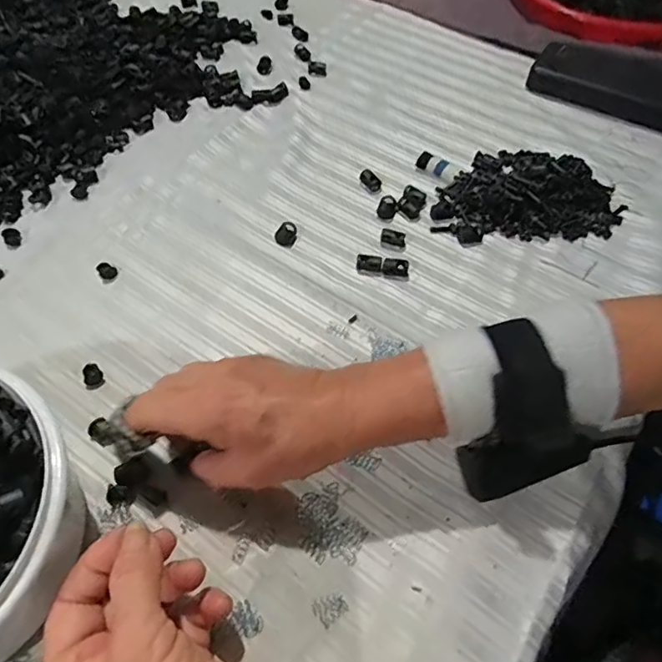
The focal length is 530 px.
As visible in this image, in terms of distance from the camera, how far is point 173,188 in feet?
1.501

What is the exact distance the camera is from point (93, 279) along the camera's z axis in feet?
1.314

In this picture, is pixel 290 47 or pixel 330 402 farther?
pixel 290 47

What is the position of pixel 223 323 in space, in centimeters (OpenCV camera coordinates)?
(-7.9, -0.5, 38.7)

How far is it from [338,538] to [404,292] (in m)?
0.187

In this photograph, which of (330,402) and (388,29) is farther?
(388,29)

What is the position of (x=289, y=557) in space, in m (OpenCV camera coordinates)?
(-0.024, 0.129, 0.294)

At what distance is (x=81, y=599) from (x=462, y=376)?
0.204m

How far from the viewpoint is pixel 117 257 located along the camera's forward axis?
1.357 ft

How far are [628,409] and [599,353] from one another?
1.38 inches

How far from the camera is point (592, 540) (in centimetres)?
30.4

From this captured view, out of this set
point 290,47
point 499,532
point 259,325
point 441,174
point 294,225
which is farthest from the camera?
point 290,47

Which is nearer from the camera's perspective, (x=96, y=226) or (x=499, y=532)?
(x=499, y=532)

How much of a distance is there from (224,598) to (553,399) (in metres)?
0.188

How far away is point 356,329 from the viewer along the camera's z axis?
39.0 cm

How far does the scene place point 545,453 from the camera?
271 mm

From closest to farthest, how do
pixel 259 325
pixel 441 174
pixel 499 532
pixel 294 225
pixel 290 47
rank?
pixel 499 532, pixel 259 325, pixel 294 225, pixel 441 174, pixel 290 47

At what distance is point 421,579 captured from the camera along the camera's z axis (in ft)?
0.927

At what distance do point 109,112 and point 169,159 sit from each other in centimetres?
7.4

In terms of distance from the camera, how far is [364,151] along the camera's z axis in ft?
1.643

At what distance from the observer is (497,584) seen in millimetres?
284

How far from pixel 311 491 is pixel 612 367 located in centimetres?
17.9

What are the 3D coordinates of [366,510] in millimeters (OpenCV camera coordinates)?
(21, 108, 312)
